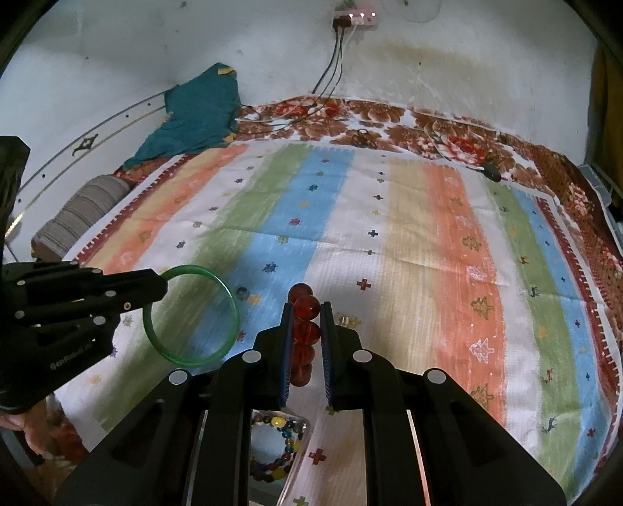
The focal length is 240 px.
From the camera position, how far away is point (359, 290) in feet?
1.058

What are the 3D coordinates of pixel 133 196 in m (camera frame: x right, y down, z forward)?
(-0.539, -0.175, 0.568)

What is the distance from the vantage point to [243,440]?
0.043 meters

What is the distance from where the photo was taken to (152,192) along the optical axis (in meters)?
0.567

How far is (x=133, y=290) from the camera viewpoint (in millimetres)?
116

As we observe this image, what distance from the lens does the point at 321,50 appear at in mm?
681

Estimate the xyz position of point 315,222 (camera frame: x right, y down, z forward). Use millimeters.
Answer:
(8, -56, 427)

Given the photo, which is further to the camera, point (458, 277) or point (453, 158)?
point (453, 158)

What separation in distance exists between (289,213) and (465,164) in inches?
22.03

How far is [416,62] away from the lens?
0.606 meters

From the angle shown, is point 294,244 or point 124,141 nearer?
point 294,244

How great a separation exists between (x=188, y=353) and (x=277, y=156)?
54.2 cm

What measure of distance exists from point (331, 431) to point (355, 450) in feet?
0.114

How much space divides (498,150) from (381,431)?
931 mm

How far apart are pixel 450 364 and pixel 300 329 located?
23.8 cm

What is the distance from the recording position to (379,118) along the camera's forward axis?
745mm

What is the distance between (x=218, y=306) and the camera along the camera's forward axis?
31.6 centimetres

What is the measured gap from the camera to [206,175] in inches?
22.91

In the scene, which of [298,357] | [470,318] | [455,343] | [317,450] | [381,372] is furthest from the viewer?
[470,318]

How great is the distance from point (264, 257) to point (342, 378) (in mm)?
320

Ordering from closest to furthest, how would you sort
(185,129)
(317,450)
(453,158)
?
(317,450) → (453,158) → (185,129)

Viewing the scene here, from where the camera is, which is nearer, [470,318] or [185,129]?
[470,318]

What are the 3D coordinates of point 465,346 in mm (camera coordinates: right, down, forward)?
(204, 121, 250)
